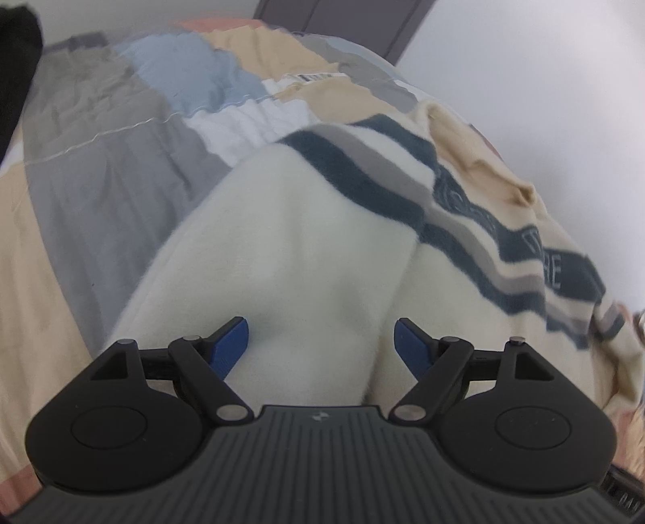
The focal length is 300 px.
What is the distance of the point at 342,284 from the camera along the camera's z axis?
0.18 metres

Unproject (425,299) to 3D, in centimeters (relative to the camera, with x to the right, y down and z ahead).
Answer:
(7.6, 3.5, 20.1)

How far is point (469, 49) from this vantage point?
0.83 meters

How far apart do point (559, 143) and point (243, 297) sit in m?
1.20

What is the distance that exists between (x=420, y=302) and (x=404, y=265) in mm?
28

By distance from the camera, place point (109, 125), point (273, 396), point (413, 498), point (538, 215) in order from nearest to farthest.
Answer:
point (413, 498)
point (273, 396)
point (109, 125)
point (538, 215)

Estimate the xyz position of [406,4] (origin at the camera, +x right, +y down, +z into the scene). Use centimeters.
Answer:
(35.5, -101.6, 86.7)

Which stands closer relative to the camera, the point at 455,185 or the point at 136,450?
the point at 136,450

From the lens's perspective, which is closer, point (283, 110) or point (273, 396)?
point (273, 396)

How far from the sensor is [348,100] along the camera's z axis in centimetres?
40.8

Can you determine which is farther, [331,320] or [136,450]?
[331,320]

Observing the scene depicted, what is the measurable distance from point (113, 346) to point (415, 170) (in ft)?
0.88

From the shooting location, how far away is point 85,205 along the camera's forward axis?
15.3 cm

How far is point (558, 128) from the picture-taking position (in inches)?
30.01

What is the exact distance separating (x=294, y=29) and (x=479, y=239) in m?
1.50

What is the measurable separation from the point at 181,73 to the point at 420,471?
0.41m

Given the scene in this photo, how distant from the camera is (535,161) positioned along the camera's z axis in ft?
2.88

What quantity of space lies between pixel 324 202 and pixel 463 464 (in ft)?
0.62

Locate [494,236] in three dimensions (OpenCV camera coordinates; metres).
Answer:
(0.214, -0.018, 0.319)

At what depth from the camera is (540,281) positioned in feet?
0.91

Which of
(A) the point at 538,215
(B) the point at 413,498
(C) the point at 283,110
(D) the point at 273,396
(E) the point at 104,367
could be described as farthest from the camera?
(A) the point at 538,215

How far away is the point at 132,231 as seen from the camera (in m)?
0.16

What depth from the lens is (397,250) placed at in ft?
0.69
